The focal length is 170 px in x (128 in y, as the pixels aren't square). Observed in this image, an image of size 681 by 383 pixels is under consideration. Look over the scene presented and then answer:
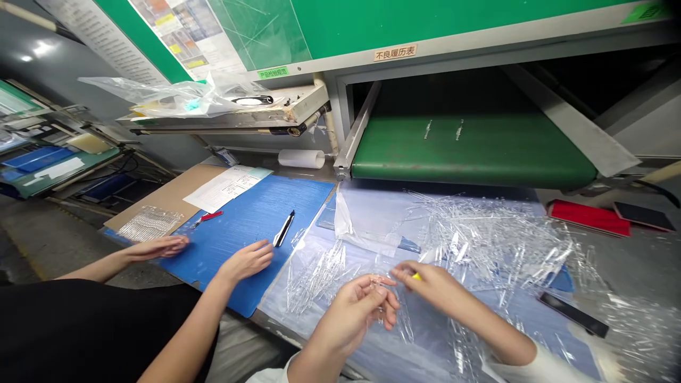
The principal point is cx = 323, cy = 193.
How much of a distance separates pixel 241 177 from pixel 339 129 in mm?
475

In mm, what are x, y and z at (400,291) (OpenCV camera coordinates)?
(147, 248, 321)

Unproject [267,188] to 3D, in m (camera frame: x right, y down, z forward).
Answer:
(-0.213, -0.024, 0.633)

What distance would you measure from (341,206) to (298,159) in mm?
301

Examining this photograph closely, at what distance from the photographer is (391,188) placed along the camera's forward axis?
0.51 m

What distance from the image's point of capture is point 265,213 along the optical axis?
54.3 centimetres

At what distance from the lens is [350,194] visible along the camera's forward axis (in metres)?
0.52

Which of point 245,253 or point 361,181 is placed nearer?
point 245,253

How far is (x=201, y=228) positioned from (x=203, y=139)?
66.8 cm

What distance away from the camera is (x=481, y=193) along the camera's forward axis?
0.45 metres

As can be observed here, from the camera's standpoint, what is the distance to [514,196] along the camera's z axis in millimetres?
429

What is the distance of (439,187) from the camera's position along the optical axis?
1.615 ft

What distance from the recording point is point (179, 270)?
18.10 inches

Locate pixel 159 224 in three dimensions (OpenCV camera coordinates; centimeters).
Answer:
(-58.8, 14.9, 59.7)

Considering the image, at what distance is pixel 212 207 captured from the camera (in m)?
0.61

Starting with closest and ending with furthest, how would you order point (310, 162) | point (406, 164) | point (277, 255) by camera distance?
point (406, 164), point (277, 255), point (310, 162)

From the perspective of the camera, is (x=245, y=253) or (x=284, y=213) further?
(x=284, y=213)

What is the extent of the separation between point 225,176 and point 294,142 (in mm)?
368

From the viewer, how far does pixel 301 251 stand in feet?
1.39

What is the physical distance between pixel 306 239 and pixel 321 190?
214 millimetres

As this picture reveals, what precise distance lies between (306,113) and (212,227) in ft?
1.74

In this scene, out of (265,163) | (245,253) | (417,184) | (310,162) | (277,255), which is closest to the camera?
(245,253)

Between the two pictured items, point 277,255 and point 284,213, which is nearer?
point 277,255
